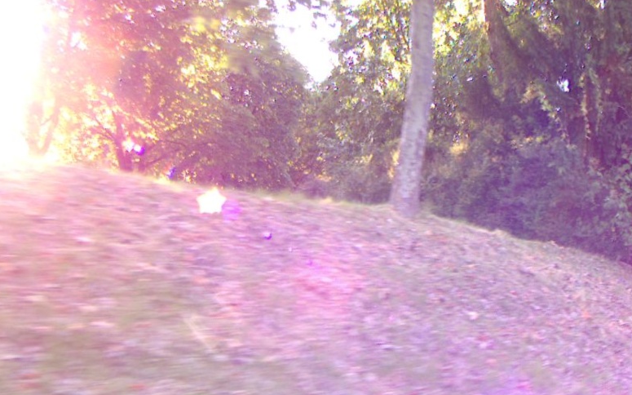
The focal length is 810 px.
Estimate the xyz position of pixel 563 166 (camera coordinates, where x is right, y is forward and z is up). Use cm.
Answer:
(436, 1416, 52)

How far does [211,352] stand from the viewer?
6.02 meters

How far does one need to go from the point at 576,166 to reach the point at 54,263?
1089 centimetres

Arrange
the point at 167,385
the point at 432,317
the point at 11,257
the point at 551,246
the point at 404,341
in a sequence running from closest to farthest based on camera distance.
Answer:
the point at 167,385 < the point at 11,257 < the point at 404,341 < the point at 432,317 < the point at 551,246

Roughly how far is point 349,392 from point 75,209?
333 cm

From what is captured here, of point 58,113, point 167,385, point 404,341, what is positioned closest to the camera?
point 167,385

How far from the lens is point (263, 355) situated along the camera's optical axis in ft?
20.6

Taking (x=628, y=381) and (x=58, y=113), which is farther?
(x=58, y=113)

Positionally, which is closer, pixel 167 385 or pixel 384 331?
pixel 167 385

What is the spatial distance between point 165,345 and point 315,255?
10.7 ft

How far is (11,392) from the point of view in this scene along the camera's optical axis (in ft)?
16.0

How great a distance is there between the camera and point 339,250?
30.6 feet

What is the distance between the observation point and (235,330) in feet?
21.6

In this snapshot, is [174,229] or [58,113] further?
[58,113]

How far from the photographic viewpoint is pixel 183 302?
674cm

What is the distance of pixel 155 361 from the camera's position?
18.5ft

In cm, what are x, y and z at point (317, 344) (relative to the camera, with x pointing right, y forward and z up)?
(1, 673, -119)

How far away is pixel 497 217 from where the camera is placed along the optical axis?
1507 centimetres

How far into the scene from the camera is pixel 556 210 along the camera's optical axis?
14871mm

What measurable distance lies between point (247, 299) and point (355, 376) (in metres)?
1.40

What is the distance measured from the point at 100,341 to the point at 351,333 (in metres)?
2.41

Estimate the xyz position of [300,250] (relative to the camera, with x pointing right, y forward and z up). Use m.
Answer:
(-0.16, 8.95, -0.57)

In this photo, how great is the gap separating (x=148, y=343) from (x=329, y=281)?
9.23ft
